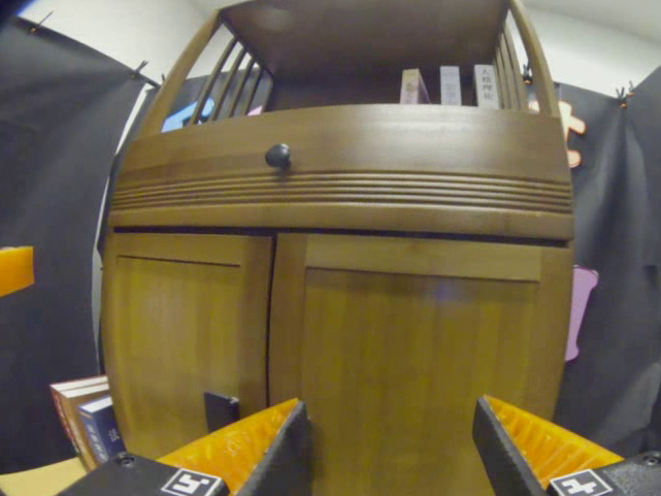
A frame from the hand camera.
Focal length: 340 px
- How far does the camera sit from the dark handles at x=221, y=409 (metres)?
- 0.267m.
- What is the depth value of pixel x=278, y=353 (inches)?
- 11.6in.
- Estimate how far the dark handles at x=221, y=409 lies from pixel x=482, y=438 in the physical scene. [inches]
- 9.7in.
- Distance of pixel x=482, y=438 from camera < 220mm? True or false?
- True.
